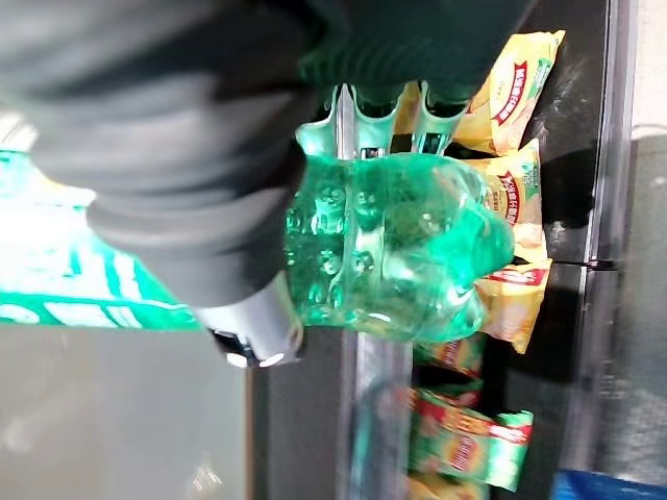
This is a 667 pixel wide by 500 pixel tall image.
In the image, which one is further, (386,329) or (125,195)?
(386,329)

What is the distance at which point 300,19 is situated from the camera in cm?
4.8

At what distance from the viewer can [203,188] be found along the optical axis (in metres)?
0.053

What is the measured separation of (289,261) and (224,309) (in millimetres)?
33

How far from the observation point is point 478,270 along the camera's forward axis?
0.339ft

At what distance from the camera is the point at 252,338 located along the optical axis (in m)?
0.086

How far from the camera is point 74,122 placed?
4.6cm

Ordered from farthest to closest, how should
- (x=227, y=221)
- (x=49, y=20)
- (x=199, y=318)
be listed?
(x=199, y=318) → (x=227, y=221) → (x=49, y=20)

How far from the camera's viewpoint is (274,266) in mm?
77

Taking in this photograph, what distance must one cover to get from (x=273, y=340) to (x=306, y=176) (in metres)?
0.052

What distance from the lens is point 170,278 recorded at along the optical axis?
6.9 centimetres

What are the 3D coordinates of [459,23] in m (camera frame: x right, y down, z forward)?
(0.027, -0.047, 0.064)

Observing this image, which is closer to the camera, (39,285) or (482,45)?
(482,45)

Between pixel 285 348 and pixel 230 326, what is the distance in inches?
0.73

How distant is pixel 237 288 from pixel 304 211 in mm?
40

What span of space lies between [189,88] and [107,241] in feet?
0.118

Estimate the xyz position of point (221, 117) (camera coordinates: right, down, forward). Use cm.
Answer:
(-1.4, -2.1, 4.7)

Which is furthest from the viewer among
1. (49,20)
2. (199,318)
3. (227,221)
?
(199,318)

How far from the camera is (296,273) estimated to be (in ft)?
0.343

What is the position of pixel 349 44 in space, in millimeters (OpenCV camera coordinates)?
(6, -41, 62)

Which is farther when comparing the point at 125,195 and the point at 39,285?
the point at 39,285

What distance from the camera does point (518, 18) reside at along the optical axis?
67 millimetres
